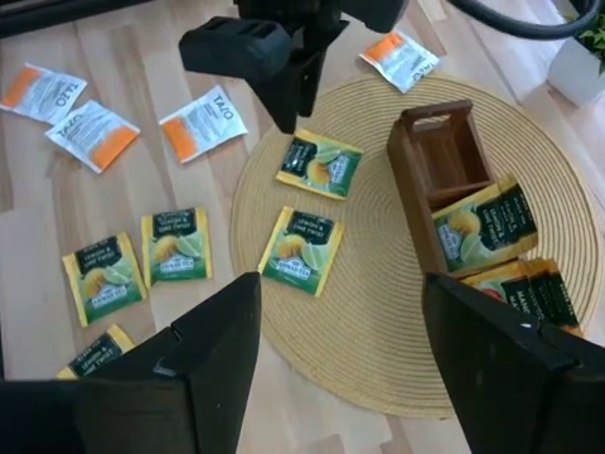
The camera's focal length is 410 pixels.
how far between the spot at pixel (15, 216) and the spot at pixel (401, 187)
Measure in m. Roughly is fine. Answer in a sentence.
The distance of the spot at pixel (15, 216) from the spot at pixel (401, 187) is about 0.40 m.
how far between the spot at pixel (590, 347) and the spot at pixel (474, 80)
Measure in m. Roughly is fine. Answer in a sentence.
The distance of the spot at pixel (590, 347) from the spot at pixel (474, 80) is about 0.47 m.
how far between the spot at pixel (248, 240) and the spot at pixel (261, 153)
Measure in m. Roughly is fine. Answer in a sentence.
The distance of the spot at pixel (248, 240) from the spot at pixel (261, 153) is about 0.10 m.
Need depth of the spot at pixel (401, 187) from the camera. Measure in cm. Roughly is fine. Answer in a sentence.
Looking through the camera, the spot at pixel (401, 187) is about 41 cm away.
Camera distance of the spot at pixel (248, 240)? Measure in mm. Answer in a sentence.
Along the camera's viewing axis, the spot at pixel (248, 240) is 410 mm out.
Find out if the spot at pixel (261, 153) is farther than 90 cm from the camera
No
